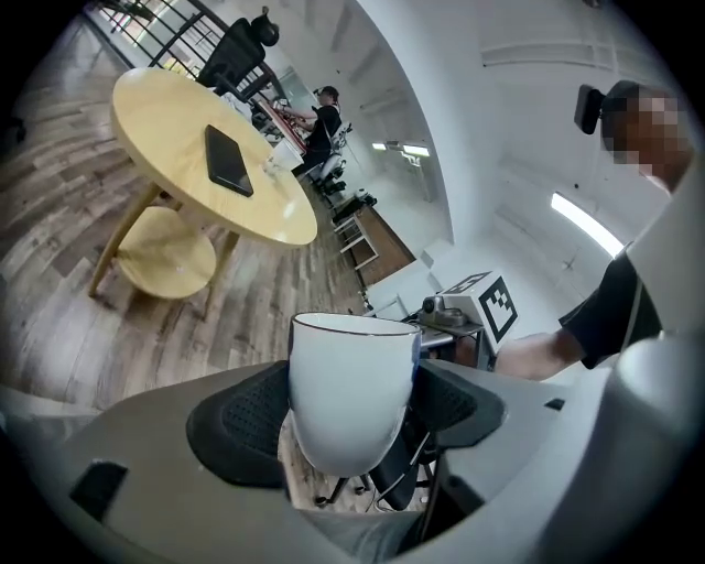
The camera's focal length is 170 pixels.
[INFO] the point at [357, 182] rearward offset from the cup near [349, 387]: 493 cm
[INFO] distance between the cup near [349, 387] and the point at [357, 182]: 597 cm
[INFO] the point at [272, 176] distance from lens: 35 cm
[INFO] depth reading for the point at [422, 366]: 7 cm
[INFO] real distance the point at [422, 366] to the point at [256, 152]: 53 cm
